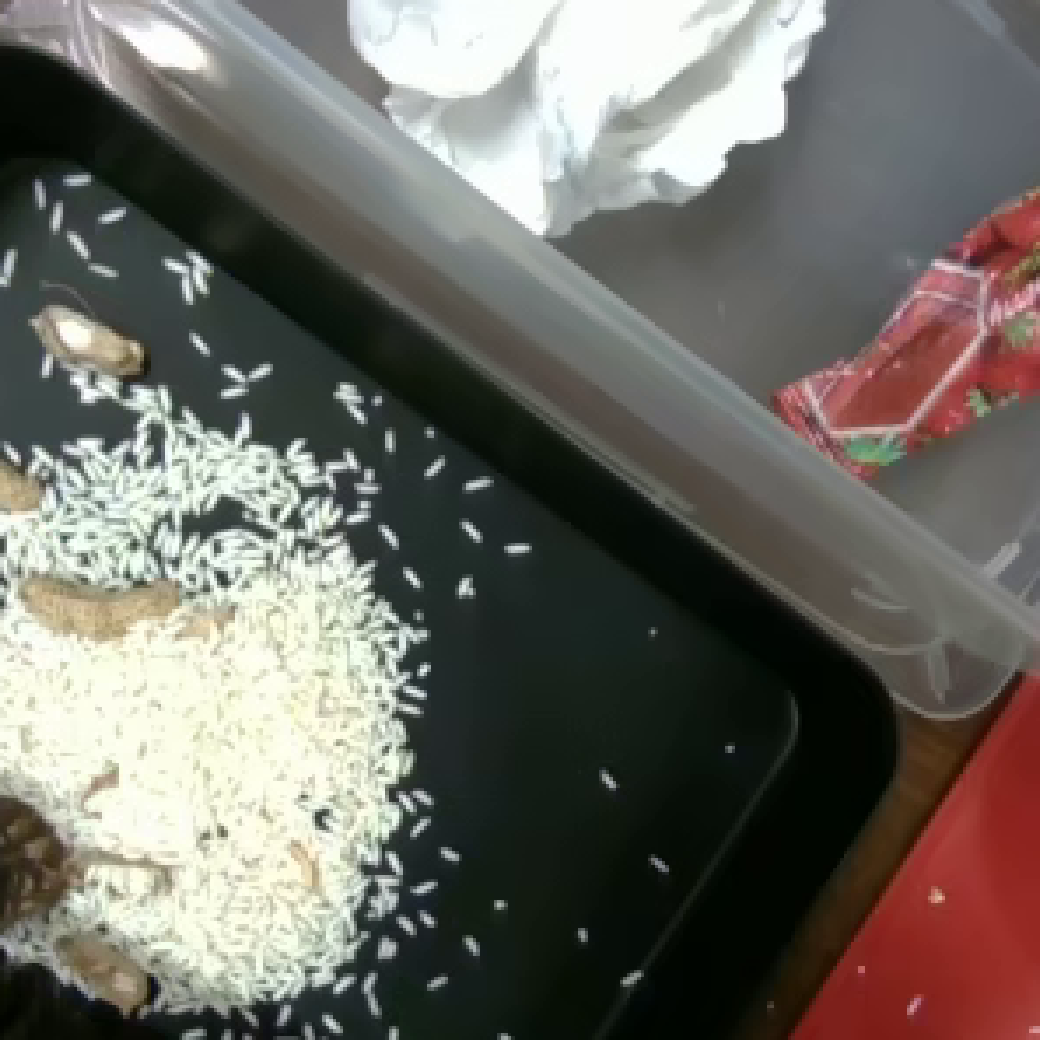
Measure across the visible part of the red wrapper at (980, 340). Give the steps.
Physical span ~ 4.3 cm
Endpoints: (941, 261), (1011, 402)
Apparent span = sqrt((1011 - 941)**2 + (402 - 261)**2) = 157 px
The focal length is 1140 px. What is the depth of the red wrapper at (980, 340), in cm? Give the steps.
Distance from the camera = focal length * physical span / apparent span = 1140 * 4.3 / 157 = 31.2 cm
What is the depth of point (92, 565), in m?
0.27
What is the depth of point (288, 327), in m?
0.28
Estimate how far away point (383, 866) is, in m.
0.30
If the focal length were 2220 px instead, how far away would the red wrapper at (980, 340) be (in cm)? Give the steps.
Distance from the camera = focal length * physical span / apparent span = 2220 * 4.3 / 157 = 60.8 cm
